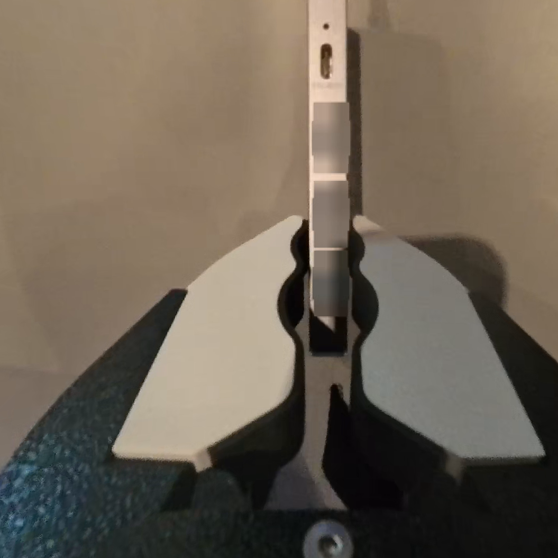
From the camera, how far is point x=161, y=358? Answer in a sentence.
Along the camera's viewing axis, point x=161, y=358 is 8.3 cm out.
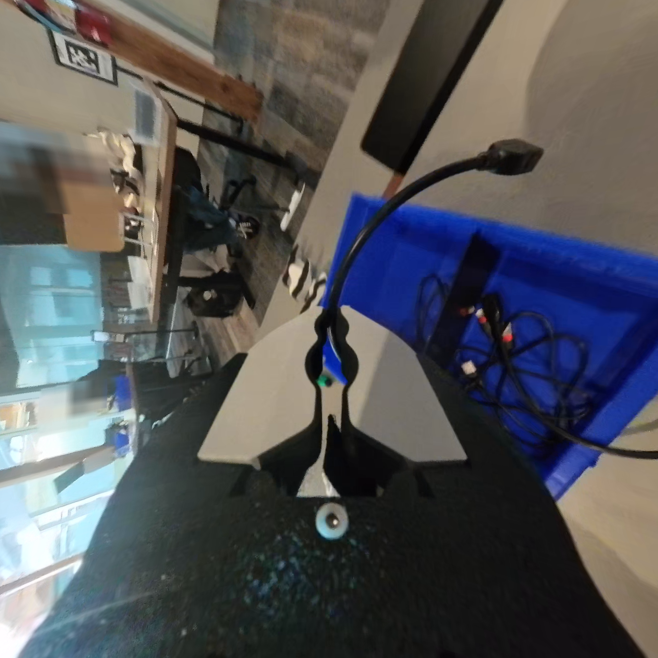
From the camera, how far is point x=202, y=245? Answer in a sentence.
Along the camera's viewing axis, point x=202, y=245 is 197.2 cm out.
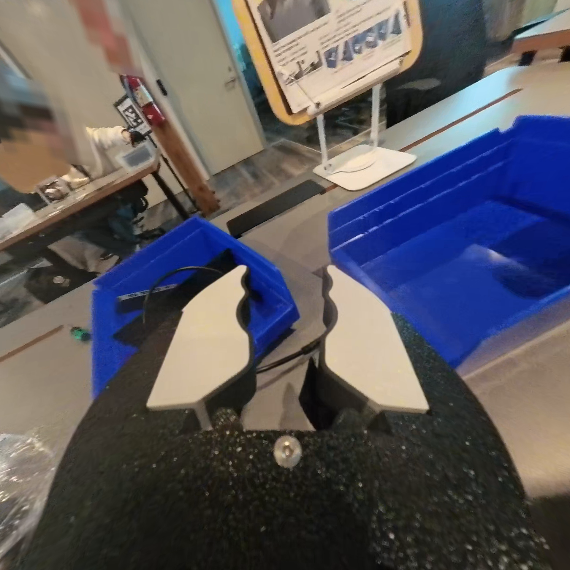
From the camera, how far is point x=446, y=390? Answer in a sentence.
Along the camera's viewing axis, point x=446, y=390 is 6.6 cm out.
